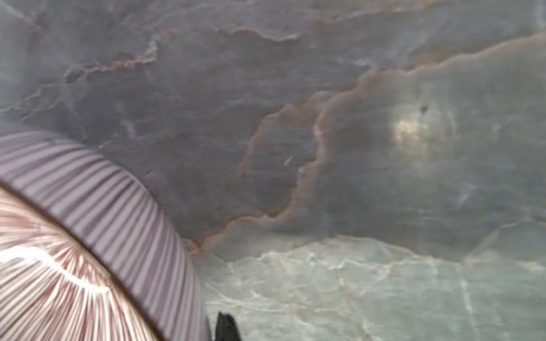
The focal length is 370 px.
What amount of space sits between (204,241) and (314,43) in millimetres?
72

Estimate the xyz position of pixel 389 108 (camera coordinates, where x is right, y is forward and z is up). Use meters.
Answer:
(0.029, 0.102, 0.016)

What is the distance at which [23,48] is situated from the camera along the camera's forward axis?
0.333 ft

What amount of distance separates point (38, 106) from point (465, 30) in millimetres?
125

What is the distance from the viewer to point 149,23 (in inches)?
3.76

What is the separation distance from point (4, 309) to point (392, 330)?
5.23 inches

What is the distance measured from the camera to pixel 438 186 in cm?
11.1

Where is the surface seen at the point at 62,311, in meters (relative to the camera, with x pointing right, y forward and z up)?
(-0.077, 0.127, -0.049)

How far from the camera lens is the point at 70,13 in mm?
96

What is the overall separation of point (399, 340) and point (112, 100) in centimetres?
12.0

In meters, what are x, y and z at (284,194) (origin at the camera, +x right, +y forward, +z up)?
(0.003, 0.117, -0.006)

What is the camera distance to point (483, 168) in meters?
0.11

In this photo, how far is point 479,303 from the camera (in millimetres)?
127

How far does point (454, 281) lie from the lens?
0.12m

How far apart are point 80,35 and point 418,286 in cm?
12.6

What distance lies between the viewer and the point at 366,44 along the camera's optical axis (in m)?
0.10

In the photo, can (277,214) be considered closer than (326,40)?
No

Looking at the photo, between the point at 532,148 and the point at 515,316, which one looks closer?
the point at 532,148

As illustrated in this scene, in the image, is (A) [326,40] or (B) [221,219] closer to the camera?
(A) [326,40]

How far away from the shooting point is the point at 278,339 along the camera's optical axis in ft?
0.48

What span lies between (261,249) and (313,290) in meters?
0.02
